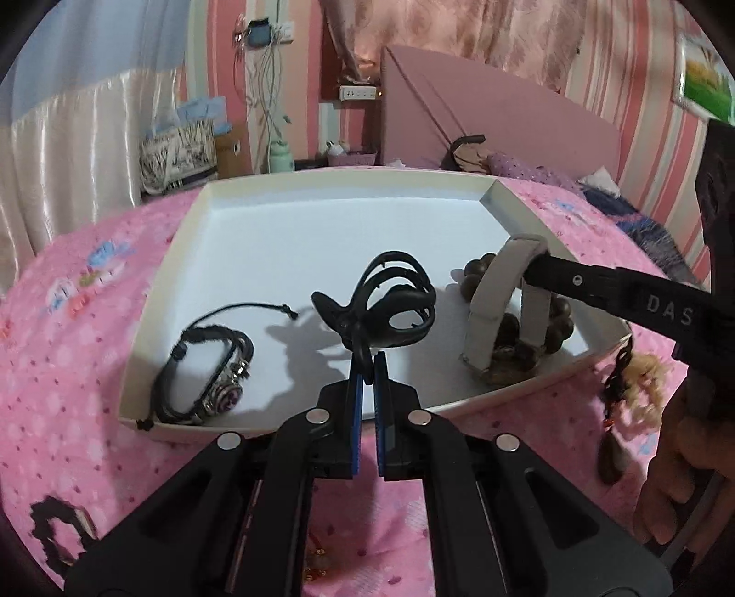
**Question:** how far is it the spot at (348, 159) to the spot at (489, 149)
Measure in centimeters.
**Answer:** 62.8

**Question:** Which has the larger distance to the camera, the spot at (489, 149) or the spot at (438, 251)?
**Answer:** spot at (489, 149)

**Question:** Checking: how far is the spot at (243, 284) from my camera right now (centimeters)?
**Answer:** 19.2

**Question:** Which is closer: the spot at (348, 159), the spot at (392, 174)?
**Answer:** spot at (392, 174)

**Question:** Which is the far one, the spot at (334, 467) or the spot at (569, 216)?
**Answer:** spot at (569, 216)

